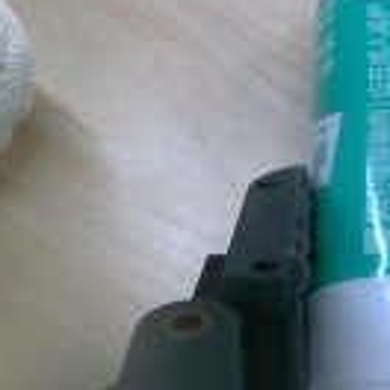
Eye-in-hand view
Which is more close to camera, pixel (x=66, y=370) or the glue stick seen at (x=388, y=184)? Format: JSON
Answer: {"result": "glue stick seen at (x=388, y=184)"}
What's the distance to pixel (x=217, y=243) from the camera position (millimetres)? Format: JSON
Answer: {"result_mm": 122}
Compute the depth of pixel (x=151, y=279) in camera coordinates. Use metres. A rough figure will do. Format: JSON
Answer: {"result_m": 0.12}
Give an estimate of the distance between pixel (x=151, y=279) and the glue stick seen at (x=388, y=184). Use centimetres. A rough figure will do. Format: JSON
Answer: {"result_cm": 5}
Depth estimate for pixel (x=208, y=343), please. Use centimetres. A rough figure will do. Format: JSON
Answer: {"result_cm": 7}
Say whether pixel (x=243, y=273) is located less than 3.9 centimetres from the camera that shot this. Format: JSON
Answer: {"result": false}
